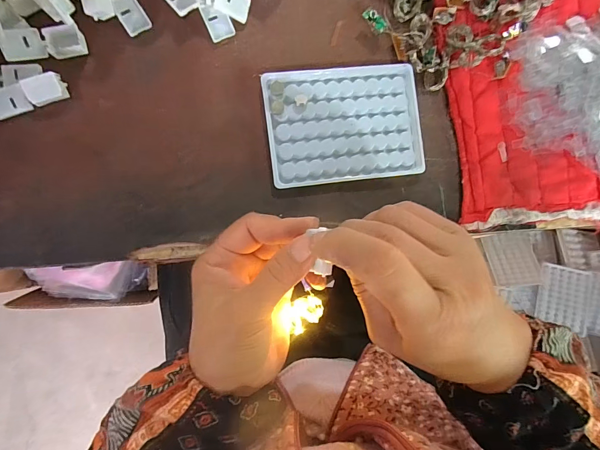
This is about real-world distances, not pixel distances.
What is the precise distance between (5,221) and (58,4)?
0.541 feet

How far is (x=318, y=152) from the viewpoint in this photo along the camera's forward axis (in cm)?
30.1

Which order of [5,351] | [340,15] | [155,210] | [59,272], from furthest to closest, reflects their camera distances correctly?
[5,351]
[59,272]
[340,15]
[155,210]

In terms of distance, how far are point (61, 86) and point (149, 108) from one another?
0.204ft

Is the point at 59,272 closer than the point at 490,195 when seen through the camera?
No

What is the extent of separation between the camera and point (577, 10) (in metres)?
0.33

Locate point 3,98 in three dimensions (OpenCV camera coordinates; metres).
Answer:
(-0.221, -0.094, 0.272)

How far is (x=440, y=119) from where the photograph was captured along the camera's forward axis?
1.042 feet

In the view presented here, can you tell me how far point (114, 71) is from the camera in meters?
0.29

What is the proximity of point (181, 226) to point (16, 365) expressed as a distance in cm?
95.2

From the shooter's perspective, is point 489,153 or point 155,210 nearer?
point 155,210

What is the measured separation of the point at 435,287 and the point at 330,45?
0.24m

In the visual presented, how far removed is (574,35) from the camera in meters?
0.33

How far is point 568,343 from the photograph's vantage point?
211 mm

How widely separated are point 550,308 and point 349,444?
2.109 ft

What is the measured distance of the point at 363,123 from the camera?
1.005ft

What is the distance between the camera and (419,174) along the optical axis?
307 millimetres

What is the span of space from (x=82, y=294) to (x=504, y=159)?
2.300 ft

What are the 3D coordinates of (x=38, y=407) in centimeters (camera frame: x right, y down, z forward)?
(-68.3, 47.9, 89.8)

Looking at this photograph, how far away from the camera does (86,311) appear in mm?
935

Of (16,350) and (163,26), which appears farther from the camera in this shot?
(16,350)

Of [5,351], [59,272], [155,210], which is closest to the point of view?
[155,210]

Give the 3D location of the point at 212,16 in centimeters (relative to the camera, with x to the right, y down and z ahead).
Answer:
(-7.0, -16.6, 29.5)
